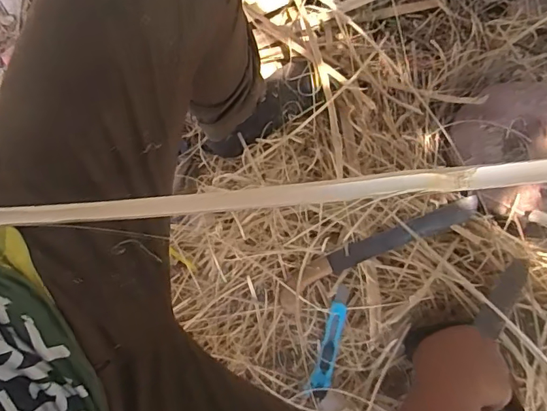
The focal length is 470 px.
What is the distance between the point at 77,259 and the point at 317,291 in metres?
0.445

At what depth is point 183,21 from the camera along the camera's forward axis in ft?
1.206

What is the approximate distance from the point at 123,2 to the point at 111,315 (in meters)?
0.244

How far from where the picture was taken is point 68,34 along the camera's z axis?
344 mm

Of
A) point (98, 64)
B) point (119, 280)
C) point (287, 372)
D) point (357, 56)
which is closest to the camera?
point (98, 64)

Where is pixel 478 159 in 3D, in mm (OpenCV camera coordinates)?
(309, -70, 740)

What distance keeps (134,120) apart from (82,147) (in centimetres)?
4.7

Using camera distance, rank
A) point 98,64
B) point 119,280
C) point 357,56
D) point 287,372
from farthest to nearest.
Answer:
point 357,56, point 287,372, point 119,280, point 98,64

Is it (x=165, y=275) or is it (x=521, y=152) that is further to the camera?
(x=521, y=152)

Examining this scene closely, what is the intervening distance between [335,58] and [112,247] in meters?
0.573

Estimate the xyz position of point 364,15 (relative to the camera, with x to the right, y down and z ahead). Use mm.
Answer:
(158, -334, 837)

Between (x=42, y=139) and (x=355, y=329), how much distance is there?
0.546 metres

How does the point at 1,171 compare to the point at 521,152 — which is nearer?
the point at 1,171

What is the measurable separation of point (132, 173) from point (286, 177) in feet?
1.311

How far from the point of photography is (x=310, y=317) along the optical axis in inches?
28.93

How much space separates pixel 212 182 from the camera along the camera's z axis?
740mm

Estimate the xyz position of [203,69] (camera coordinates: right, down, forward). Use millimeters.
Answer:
(-89, -172, 589)

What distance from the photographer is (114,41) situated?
0.340 meters

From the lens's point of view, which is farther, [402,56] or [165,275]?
[402,56]

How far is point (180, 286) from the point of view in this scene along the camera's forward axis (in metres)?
0.710

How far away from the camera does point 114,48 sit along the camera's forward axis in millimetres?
341

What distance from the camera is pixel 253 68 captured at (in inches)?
24.29

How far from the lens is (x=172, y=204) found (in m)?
0.360
